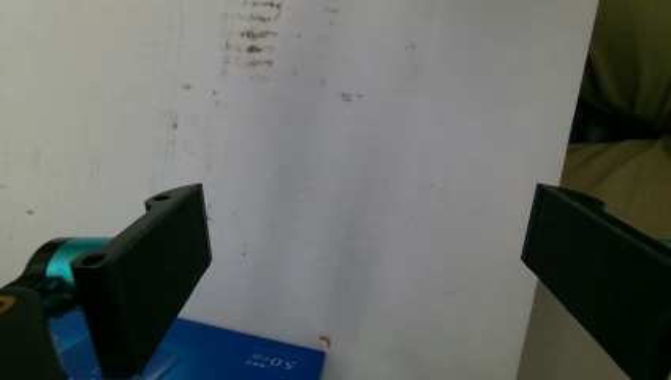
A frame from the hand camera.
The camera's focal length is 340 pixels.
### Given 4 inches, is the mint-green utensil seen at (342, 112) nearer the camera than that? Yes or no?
mint-green utensil not visible

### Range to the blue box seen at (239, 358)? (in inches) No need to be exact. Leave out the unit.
10

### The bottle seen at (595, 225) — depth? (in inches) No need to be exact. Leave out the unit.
bottle not found

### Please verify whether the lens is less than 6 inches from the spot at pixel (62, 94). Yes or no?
no

